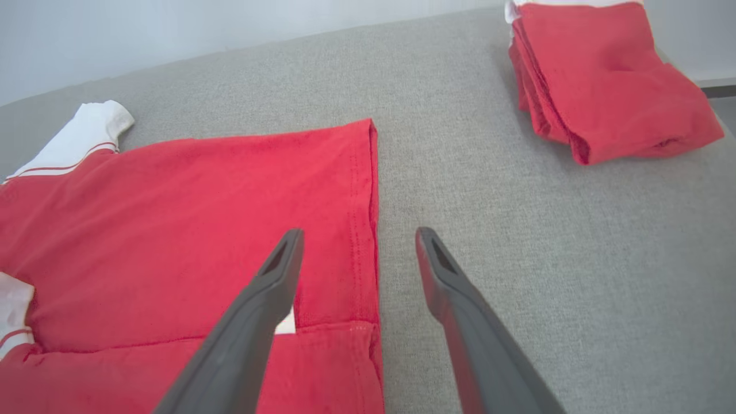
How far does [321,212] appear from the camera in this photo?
0.223 m

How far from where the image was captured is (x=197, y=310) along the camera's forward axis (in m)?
0.206

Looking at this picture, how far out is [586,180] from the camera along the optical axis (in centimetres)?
21.6

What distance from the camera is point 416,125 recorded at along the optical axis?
0.836 feet

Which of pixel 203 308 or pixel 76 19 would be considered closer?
pixel 203 308

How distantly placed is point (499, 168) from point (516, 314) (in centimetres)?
11.4

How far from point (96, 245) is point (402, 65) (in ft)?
1.107

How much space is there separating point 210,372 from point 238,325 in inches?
0.49

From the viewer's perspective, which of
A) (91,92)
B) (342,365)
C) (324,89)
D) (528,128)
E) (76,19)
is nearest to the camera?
(342,365)

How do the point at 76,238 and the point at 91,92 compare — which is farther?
the point at 91,92

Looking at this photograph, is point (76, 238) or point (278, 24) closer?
point (76, 238)

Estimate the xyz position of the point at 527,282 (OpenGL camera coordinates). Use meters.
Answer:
(0.109, -0.037, -0.191)

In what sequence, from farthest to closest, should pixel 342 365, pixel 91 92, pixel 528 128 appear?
pixel 91 92
pixel 528 128
pixel 342 365

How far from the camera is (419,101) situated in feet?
0.879

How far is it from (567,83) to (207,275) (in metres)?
0.306

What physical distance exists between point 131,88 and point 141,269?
27.0 centimetres

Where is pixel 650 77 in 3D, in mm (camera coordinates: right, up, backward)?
(228, 122, -216)

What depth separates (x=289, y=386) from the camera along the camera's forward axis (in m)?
0.174

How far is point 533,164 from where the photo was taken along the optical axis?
0.740ft

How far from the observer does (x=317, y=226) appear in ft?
0.718

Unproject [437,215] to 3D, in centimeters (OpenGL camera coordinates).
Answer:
(5.2, 1.0, -21.5)

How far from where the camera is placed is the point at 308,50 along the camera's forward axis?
0.336 m

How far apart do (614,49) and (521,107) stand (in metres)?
0.080
